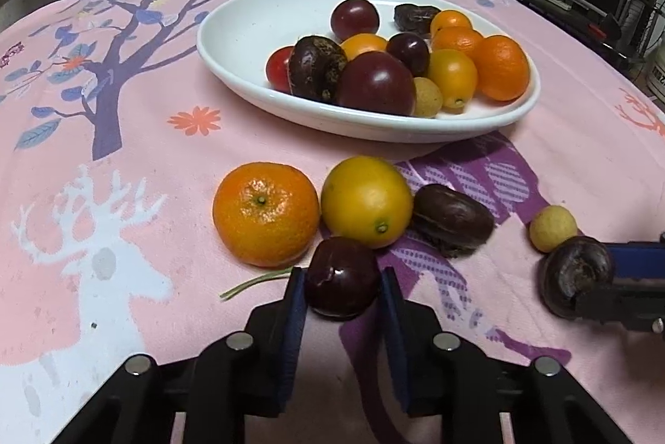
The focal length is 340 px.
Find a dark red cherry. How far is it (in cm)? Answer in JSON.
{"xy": [341, 276], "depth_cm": 11.0}
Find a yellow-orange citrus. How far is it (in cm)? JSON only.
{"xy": [366, 200], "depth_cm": 12.2}
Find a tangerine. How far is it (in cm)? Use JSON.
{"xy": [266, 212], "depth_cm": 11.9}
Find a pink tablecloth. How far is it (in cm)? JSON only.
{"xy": [72, 175], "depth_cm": 15.1}
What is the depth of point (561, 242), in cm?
13.1
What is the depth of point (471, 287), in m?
0.14
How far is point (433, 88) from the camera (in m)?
0.18
